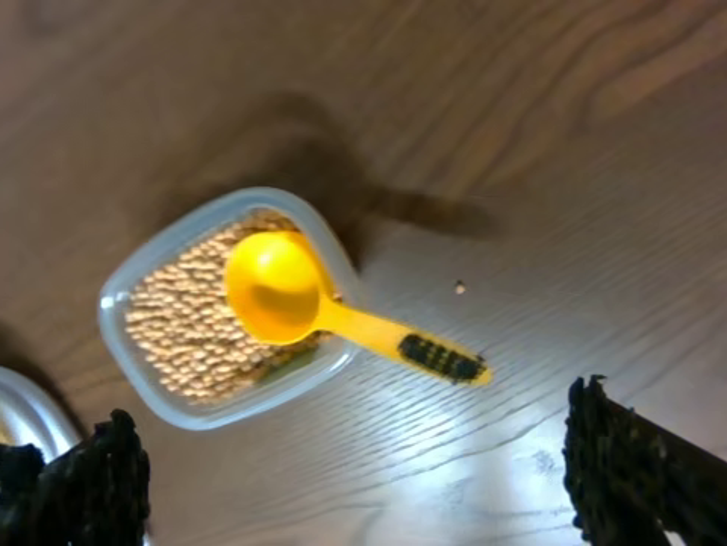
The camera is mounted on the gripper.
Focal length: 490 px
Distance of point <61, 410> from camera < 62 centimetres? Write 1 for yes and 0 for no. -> 1
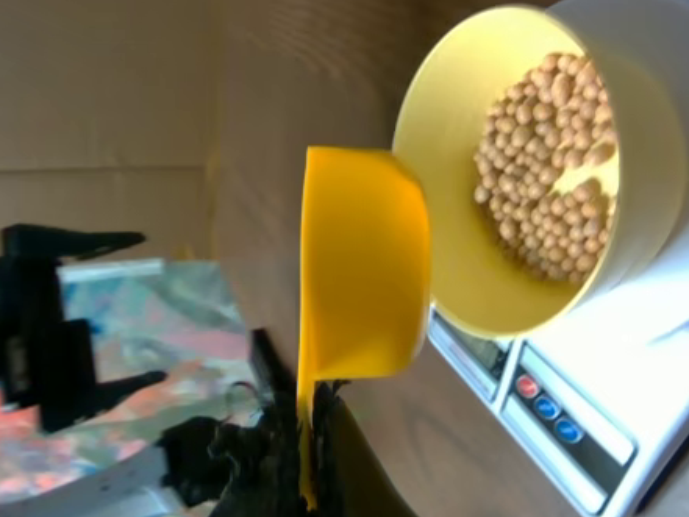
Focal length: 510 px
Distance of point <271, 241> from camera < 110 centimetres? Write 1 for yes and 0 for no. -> 1
